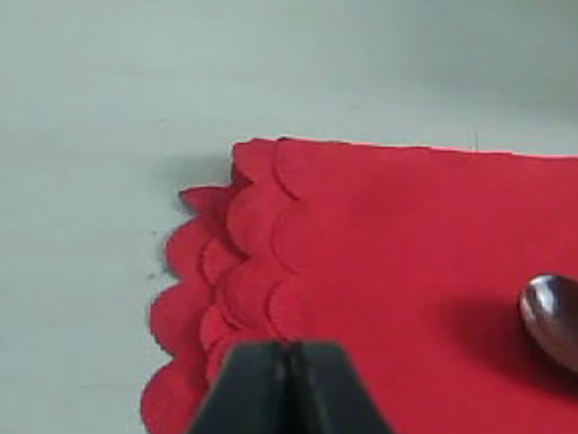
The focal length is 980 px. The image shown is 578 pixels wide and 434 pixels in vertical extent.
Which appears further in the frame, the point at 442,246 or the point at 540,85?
the point at 540,85

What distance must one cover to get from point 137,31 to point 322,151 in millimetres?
144

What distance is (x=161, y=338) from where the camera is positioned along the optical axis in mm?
348

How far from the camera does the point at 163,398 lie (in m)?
0.328

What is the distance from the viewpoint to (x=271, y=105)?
475 millimetres

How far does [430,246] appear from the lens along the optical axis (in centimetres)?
39.3

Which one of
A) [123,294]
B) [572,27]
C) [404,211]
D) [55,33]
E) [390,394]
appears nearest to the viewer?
[390,394]

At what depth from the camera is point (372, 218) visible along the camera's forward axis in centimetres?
40.3

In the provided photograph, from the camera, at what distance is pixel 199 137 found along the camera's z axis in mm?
448

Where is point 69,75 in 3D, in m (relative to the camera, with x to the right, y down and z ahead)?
(-0.107, -0.069, 0.477)

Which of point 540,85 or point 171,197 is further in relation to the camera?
point 540,85

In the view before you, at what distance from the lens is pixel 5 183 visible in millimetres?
409

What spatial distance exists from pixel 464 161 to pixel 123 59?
179mm

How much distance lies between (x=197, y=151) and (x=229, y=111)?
0.038 metres

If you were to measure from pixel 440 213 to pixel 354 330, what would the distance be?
0.264ft

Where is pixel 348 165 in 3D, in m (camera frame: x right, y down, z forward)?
(0.026, -0.022, 0.427)

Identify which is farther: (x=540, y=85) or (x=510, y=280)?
(x=540, y=85)

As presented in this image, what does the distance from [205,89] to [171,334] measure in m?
0.166

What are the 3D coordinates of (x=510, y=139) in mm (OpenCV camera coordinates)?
(106, -37, 474)

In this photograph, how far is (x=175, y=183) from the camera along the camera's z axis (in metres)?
0.420

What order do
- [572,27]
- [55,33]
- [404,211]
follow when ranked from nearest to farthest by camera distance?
[404,211] < [55,33] < [572,27]

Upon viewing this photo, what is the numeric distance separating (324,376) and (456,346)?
25.7cm

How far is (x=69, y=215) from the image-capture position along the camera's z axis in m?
0.397
